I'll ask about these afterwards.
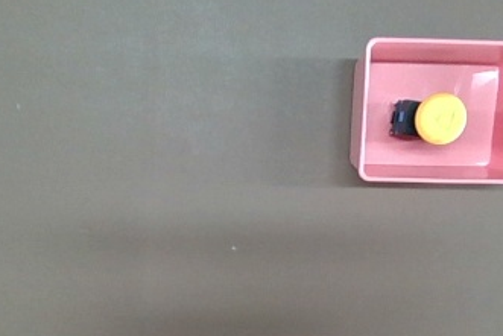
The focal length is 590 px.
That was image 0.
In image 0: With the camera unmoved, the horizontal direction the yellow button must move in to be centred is left.
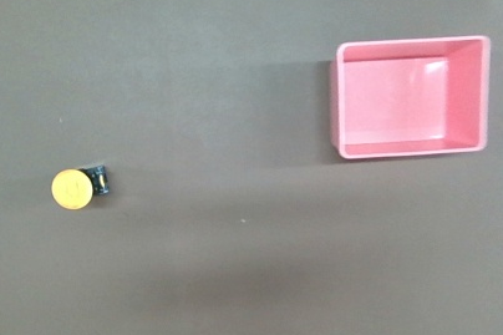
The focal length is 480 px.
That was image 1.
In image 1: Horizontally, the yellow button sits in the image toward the left.
